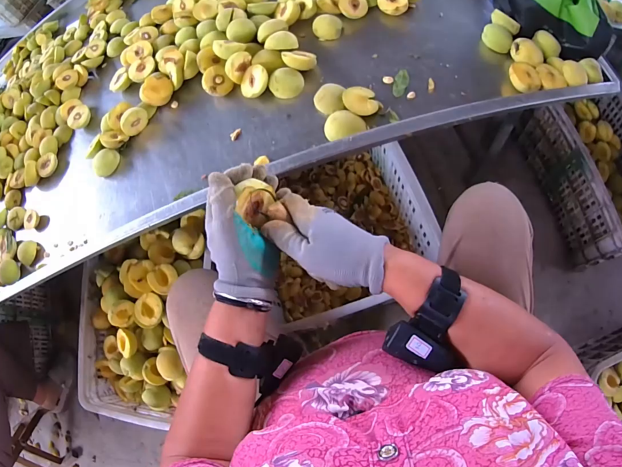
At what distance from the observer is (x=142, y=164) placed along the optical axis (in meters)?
0.60

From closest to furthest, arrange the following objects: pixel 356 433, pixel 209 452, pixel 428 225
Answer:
pixel 356 433 < pixel 209 452 < pixel 428 225

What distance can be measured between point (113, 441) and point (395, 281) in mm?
1067

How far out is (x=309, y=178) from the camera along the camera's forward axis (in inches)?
35.71

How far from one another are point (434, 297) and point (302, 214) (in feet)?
0.51

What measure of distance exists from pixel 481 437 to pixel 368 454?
8.2 centimetres

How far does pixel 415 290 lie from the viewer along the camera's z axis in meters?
0.33

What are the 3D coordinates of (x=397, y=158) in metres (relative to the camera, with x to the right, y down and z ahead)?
(0.168, -0.148, 0.659)

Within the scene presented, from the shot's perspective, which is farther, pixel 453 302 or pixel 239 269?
pixel 239 269

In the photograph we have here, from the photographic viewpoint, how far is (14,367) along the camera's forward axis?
679 millimetres

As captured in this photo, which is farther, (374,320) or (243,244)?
(374,320)

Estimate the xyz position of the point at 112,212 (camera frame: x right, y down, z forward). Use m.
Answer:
(-0.363, -0.048, 0.577)

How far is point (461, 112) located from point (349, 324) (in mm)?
612

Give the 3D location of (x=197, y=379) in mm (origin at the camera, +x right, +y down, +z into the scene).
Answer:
(-117, 151, 329)

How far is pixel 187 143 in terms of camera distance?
58.6 cm

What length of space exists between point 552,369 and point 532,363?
0.02m

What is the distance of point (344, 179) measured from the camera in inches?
34.03

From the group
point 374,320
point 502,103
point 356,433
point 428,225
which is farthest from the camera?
point 374,320

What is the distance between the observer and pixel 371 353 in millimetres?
346

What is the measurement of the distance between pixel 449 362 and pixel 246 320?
0.695 feet

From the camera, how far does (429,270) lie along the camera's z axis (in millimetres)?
325

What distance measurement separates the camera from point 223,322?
13.69 inches

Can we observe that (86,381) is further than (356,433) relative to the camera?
Yes
